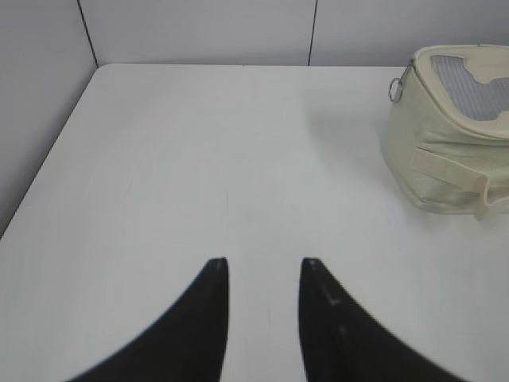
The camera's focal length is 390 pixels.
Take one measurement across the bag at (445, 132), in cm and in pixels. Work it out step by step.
True size ≈ 18.8 cm
Opposite edges: (445, 46), (445, 212)
Size in the image = 212 − 46 = 166 px
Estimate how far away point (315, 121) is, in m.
0.592
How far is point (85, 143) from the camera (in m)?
0.545
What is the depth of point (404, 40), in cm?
70.9
